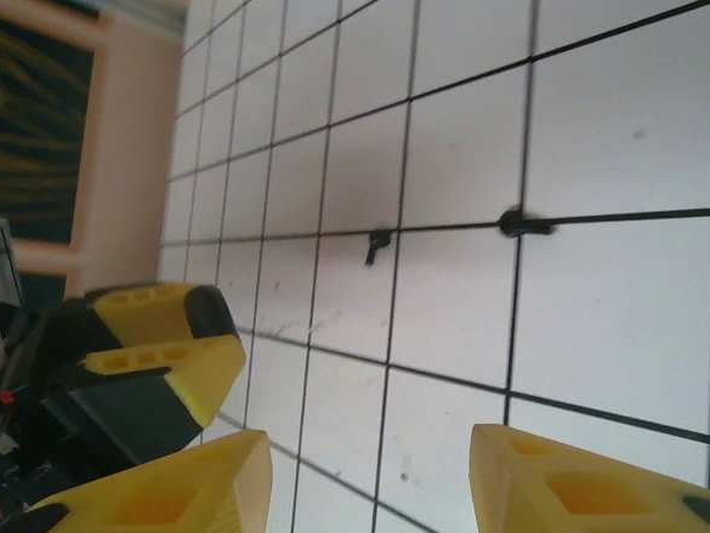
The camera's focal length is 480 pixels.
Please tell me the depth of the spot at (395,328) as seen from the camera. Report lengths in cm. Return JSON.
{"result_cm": 35}
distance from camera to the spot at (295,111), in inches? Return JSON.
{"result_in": 19}
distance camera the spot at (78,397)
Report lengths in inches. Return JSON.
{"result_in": 7}
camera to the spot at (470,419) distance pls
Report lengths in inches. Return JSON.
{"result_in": 12}
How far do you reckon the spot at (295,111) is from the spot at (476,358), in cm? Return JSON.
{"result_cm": 32}
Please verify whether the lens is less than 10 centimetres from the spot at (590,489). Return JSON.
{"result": true}
